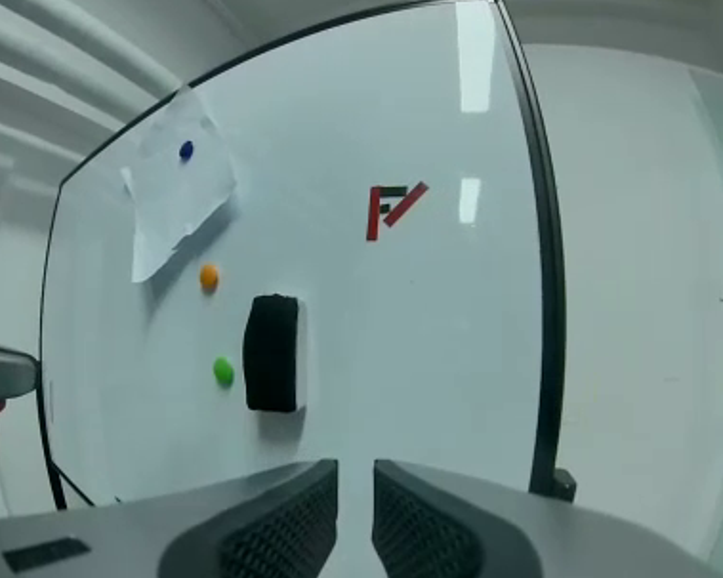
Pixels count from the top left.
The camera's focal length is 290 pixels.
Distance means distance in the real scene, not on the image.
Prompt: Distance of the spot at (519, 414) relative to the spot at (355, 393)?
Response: 14.8 centimetres

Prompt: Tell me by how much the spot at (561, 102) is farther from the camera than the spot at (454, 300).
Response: 66.8 centimetres

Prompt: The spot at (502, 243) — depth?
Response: 23.9 centimetres

